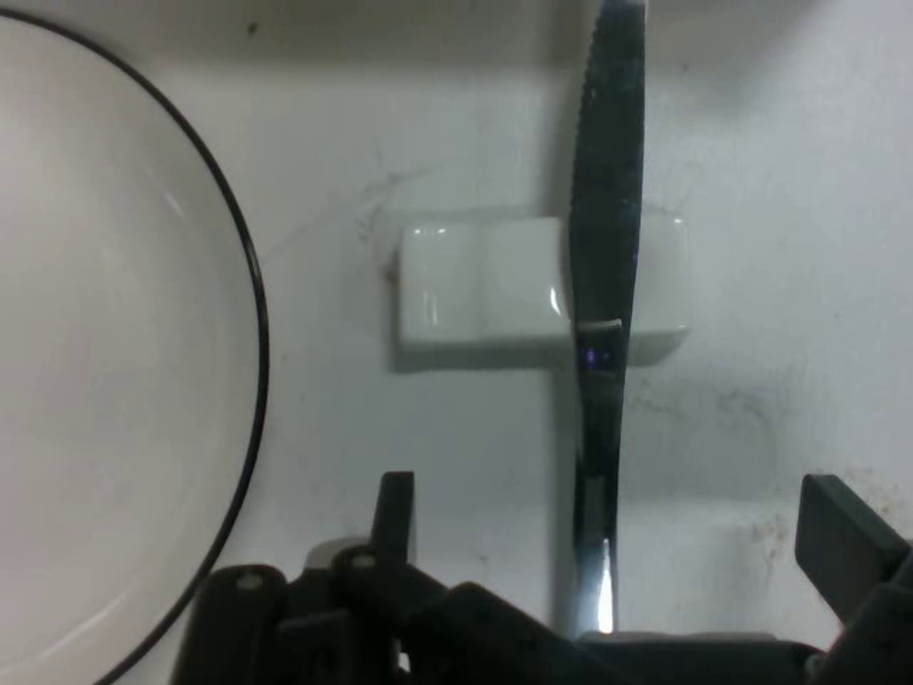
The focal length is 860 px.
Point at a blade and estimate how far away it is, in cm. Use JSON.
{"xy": [604, 227], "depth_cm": 21.6}
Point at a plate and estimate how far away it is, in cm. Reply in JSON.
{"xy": [134, 350], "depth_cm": 23.0}
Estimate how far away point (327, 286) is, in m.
0.24
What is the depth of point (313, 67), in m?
0.24
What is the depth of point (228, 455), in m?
0.22
